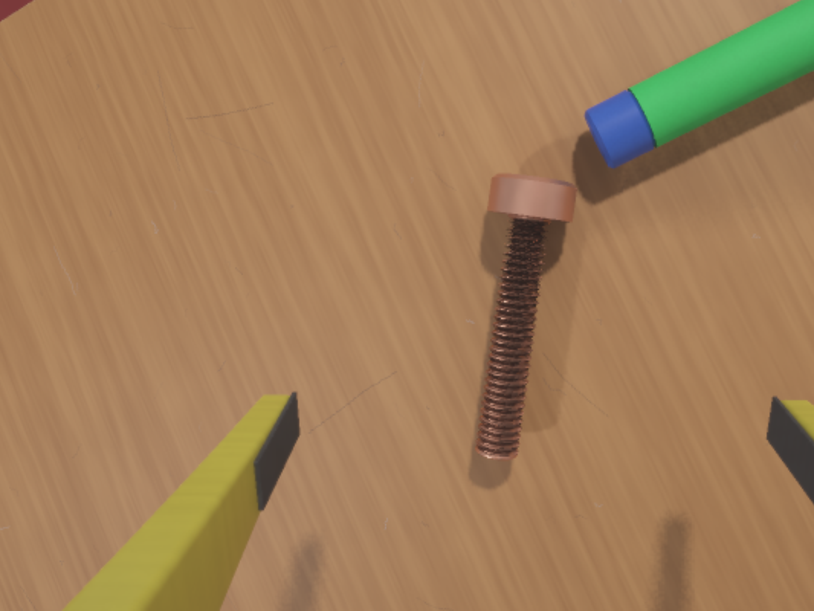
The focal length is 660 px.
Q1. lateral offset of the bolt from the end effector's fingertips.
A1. Left 1 millimetre

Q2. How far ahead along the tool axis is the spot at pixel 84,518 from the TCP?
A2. Approximately 68 millimetres

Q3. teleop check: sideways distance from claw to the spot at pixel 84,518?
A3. Left 139 millimetres

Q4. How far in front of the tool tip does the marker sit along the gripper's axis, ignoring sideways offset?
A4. Approximately 53 millimetres

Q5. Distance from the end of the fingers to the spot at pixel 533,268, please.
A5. Approximately 54 millimetres

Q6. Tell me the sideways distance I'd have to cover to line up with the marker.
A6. Right 62 millimetres

